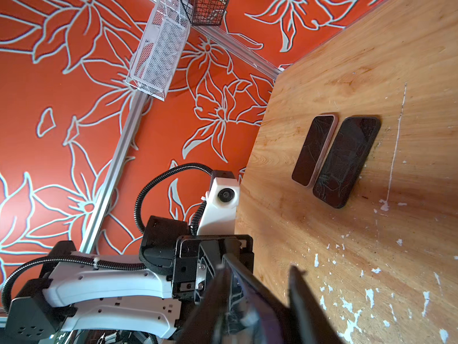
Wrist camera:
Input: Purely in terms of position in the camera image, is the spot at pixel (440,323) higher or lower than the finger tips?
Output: Lower
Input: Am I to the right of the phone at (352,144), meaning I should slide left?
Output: No
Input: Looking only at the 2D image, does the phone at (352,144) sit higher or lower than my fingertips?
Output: Higher
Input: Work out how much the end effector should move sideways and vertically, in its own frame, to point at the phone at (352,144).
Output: 0.165 m to the right / 0.028 m down
